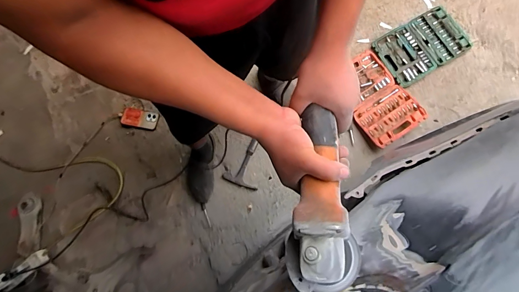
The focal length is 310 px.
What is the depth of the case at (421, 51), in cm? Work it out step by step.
Edges: (385, 66), (458, 24)
Actual size ≈ 37.8 cm
Apparent size = √((458 - 385)² + (66 - 24)²) = 84 px
Distance = focal length × actual size / apparent size = 310 × 37.8 / 84 = 139.5 cm
